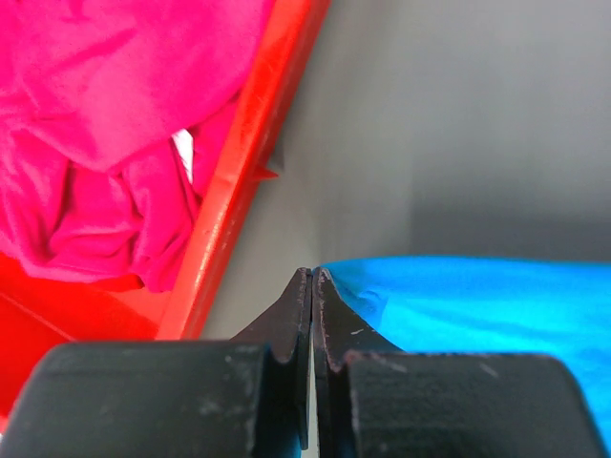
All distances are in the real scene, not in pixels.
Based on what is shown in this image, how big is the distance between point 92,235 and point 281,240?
113 mm

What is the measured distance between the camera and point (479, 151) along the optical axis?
20.9cm

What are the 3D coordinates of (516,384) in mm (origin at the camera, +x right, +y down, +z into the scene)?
(18, 13, 32)

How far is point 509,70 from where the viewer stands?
199 millimetres

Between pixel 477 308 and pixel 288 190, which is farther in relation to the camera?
pixel 288 190

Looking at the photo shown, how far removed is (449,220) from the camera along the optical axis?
219mm

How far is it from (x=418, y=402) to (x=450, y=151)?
0.671 ft

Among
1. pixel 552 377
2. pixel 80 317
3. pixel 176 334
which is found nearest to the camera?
pixel 552 377

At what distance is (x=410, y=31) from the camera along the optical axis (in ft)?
0.685

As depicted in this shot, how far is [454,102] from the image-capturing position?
208 mm

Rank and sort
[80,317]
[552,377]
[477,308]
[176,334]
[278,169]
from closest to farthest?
[552,377]
[176,334]
[477,308]
[278,169]
[80,317]

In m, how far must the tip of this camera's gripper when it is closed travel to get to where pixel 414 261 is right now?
0.085

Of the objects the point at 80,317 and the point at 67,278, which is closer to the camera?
the point at 67,278

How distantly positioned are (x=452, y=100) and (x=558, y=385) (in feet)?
0.674

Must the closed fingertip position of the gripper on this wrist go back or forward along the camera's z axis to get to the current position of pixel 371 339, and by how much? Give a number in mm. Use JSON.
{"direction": "back", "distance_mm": 67}

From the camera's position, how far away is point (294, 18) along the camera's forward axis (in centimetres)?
14.8

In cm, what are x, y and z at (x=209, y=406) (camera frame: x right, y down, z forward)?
(-0.8, 1.5, 3.1)

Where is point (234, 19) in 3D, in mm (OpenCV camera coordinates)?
(-35, -95, 168)

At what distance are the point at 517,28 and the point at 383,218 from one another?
0.407 feet

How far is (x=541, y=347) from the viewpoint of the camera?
0.692 ft

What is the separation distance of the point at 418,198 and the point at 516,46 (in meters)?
0.095

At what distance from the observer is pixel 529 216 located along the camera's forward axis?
20.7 centimetres

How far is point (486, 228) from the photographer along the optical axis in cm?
21.4

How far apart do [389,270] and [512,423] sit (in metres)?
0.186

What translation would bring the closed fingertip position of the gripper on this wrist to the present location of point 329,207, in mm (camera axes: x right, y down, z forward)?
(11, -33, 88)

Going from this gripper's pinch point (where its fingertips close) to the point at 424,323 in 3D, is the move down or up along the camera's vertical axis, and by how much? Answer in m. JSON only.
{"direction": "down", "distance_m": 0.038}

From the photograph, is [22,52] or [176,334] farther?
[22,52]
